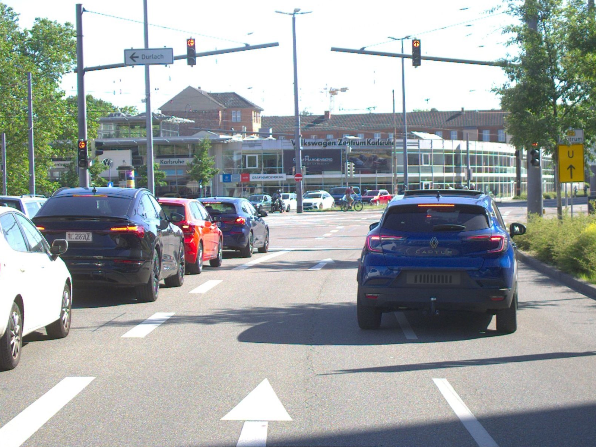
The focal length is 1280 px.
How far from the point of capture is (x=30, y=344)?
1138cm

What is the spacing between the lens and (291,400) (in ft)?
32.0

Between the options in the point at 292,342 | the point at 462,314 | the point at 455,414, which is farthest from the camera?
the point at 462,314

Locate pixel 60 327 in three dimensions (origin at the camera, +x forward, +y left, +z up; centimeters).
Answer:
(1323, 247, -107)

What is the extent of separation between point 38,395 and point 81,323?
429cm

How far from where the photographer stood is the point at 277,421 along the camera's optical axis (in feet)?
29.1

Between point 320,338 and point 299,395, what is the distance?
409 cm

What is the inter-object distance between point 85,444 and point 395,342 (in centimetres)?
598

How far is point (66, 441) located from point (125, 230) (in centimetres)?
957

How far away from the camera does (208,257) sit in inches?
940

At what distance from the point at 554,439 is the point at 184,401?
282 cm

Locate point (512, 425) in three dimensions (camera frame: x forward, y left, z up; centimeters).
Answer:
(874, -147, -137)

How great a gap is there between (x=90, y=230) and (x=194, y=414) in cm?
864

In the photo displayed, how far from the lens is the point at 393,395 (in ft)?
32.5

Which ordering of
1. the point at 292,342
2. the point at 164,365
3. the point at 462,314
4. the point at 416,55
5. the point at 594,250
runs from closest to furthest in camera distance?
the point at 164,365, the point at 292,342, the point at 462,314, the point at 594,250, the point at 416,55

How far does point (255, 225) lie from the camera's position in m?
30.3

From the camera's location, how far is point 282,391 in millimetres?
10065

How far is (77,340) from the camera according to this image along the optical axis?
1344 centimetres

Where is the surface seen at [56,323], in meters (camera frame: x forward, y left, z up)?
(12.47, 2.36, -0.98)

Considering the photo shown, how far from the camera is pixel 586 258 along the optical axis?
73.1 ft

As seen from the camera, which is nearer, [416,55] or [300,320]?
[300,320]

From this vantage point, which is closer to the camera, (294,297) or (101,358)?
(101,358)

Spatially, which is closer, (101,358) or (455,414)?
(455,414)
